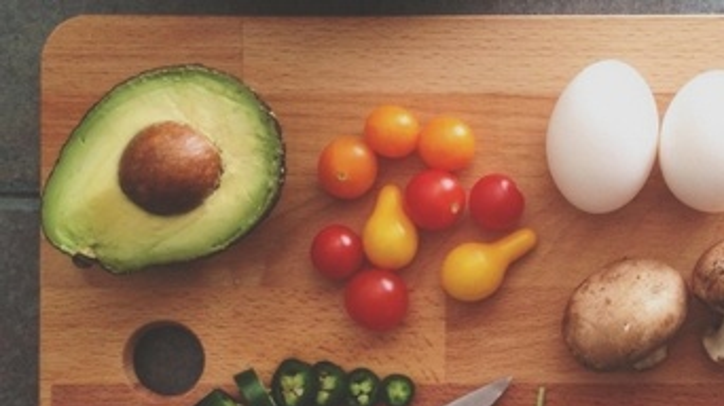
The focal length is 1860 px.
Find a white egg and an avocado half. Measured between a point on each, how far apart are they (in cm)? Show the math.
White egg: at (604, 136), depth ≈ 68.6 cm
Avocado half: at (164, 172), depth ≈ 66.5 cm
Difference across the image ≈ 15.8 cm
Depth difference = 68.6 - 66.5 = 2.1 cm
Straight-line distance = √(difference across the image² + depth difference²) = √(15.8² + 2.1²) = 15.9 cm
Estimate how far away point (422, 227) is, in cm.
72.6
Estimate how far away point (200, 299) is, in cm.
73.0
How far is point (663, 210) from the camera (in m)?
0.730
